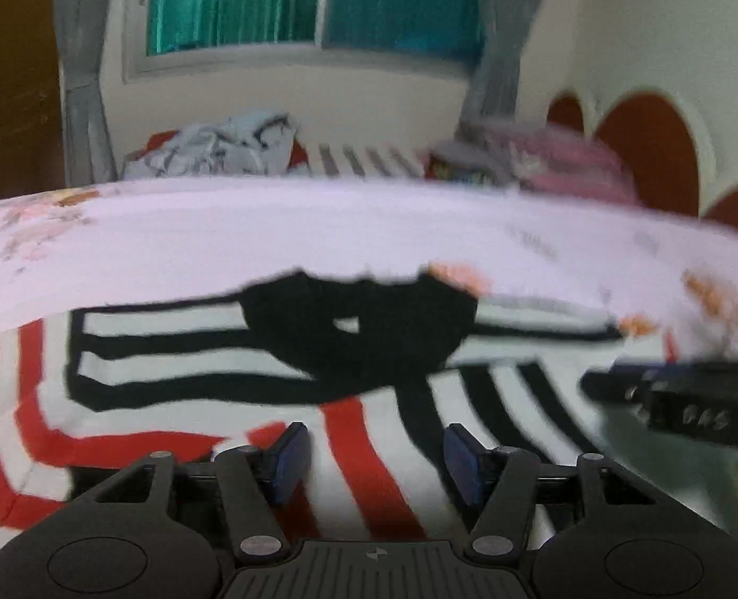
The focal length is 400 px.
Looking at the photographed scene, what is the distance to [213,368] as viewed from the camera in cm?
20.1

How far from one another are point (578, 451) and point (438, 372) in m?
0.09

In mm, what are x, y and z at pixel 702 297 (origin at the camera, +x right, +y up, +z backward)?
(403, 14, -354)

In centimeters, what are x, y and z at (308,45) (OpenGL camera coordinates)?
(-27.1, 114.0, -148.2)

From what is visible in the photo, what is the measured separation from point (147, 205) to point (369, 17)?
5.444 feet

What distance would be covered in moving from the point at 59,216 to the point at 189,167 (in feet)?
2.62

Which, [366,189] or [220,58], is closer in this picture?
[366,189]

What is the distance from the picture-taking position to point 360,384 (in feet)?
0.67

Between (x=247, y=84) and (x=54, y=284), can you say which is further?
(x=247, y=84)

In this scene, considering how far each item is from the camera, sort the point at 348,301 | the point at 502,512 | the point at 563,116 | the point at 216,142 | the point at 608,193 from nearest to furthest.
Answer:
the point at 502,512
the point at 348,301
the point at 608,193
the point at 216,142
the point at 563,116

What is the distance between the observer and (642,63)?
1.12m

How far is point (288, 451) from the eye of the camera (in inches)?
4.52

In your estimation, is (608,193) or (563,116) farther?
(563,116)

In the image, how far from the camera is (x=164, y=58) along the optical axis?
1.35 metres

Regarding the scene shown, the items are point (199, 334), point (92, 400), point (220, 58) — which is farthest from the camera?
point (220, 58)

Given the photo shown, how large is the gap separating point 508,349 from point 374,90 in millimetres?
1702

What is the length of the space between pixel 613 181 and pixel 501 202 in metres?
0.78

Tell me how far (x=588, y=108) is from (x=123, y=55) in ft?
6.85

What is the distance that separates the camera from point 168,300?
0.24 meters

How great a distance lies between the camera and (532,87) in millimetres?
1668

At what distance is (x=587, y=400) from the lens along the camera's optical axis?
205mm

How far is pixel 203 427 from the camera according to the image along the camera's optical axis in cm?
17.0

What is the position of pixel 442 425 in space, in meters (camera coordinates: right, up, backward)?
(0.035, -0.060, -0.181)
